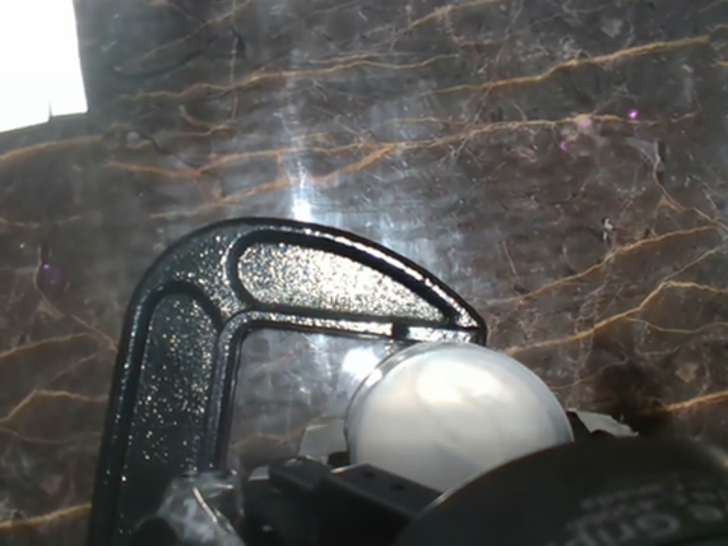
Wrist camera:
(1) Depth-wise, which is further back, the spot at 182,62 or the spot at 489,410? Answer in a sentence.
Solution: It would be the spot at 182,62.
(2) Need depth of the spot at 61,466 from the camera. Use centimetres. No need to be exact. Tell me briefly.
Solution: Maybe 27 centimetres.
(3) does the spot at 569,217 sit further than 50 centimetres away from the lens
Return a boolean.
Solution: false
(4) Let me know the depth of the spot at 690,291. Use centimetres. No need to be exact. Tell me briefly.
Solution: About 29 centimetres from the camera.
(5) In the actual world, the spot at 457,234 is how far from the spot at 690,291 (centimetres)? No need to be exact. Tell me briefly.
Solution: approx 10 centimetres
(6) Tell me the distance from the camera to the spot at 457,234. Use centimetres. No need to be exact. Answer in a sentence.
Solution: I'd estimate 29 centimetres.
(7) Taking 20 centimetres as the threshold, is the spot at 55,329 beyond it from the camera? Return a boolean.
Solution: true
